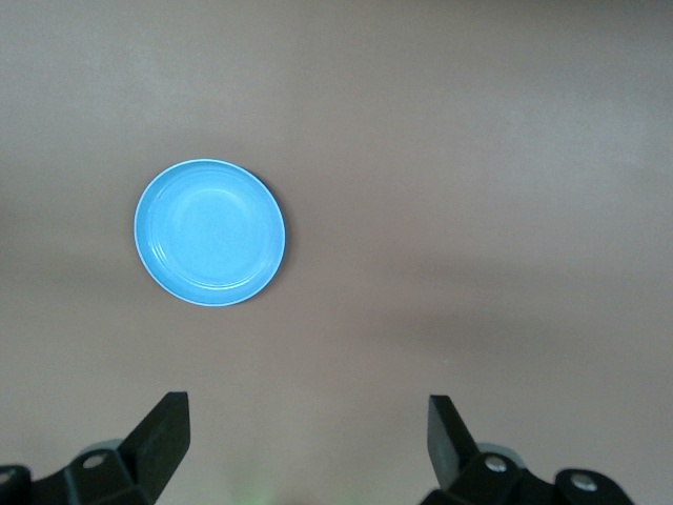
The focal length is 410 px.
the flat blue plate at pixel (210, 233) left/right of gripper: left
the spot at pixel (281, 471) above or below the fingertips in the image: below
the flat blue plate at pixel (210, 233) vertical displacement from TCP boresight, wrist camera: 0.043 m up
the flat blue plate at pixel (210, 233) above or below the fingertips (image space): above
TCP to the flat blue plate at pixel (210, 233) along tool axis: 0.398 m
